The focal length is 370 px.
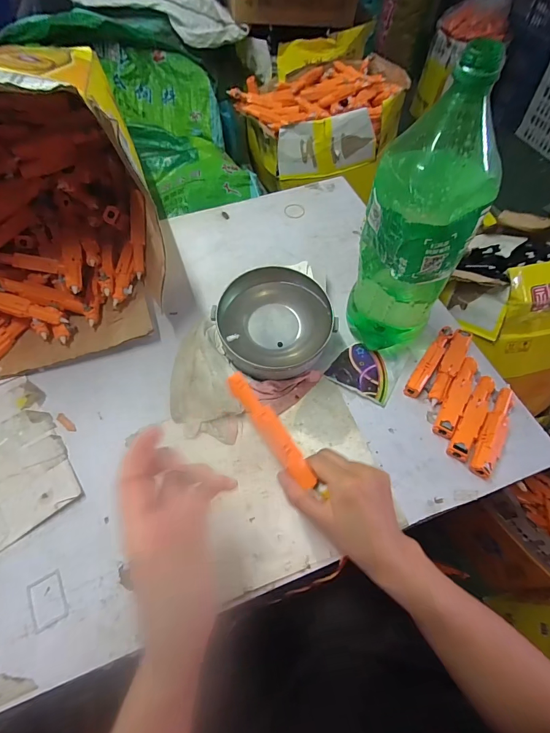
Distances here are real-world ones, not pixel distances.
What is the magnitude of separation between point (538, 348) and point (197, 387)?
51.1 centimetres

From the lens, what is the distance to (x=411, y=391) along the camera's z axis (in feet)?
1.52

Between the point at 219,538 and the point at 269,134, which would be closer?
the point at 219,538

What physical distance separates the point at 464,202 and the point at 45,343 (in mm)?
517

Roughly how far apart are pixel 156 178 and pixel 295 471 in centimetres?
66.3

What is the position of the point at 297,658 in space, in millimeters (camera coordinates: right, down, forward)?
(23, 298, 376)

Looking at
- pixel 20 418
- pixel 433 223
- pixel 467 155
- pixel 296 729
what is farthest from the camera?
pixel 20 418

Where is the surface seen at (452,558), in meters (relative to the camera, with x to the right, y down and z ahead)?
(0.472, 0.513, 0.982)

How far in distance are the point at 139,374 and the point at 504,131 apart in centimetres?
201.5

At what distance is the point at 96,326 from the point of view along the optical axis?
50.6cm

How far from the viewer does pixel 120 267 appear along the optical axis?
507 millimetres

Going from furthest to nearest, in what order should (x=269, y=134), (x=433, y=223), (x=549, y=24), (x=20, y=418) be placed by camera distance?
(x=549, y=24)
(x=269, y=134)
(x=20, y=418)
(x=433, y=223)

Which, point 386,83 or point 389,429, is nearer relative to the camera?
point 389,429

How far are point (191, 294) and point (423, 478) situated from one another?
1.331ft

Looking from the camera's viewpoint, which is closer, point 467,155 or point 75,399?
point 467,155

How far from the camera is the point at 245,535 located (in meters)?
0.40

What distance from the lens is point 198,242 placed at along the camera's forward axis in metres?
0.62

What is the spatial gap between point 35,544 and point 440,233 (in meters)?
0.49

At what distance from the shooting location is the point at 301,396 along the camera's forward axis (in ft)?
1.55

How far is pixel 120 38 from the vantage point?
79.9 cm

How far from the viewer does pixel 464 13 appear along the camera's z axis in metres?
1.41

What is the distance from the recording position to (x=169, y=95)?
87.0cm

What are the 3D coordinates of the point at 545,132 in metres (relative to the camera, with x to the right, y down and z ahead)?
(1.138, -0.983, 1.552)
